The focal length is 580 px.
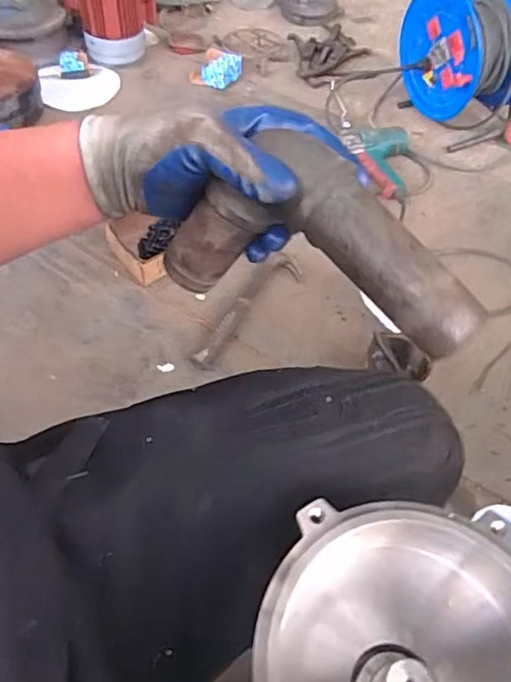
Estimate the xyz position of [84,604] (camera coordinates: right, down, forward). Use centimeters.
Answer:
(-12.1, 18.5, 41.9)

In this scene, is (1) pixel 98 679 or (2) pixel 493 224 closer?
(1) pixel 98 679

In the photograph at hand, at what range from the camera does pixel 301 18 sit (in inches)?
70.85

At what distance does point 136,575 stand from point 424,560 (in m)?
0.21

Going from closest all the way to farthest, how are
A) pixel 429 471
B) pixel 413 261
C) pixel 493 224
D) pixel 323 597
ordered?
pixel 413 261 → pixel 323 597 → pixel 429 471 → pixel 493 224

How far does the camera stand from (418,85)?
1441 mm

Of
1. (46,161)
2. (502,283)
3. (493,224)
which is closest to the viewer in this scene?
(46,161)

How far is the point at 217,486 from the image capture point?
0.45 meters

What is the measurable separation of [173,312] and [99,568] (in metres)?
0.70

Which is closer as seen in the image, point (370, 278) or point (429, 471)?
point (370, 278)

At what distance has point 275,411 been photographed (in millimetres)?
478

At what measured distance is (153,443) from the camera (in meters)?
0.46

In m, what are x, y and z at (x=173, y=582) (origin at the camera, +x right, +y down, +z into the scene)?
(-0.061, 0.176, 0.436)

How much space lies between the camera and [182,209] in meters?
0.40

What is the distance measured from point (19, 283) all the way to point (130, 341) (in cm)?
27.9

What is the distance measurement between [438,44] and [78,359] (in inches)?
42.57

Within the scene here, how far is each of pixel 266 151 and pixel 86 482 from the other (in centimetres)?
27.7

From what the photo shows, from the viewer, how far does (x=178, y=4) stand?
1.83m

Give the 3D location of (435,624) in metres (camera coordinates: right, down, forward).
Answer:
(0.122, 0.192, 0.409)

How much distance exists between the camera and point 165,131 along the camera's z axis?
0.35 metres

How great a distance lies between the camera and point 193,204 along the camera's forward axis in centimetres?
39.8

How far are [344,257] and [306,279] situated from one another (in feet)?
2.59

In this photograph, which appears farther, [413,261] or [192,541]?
[192,541]
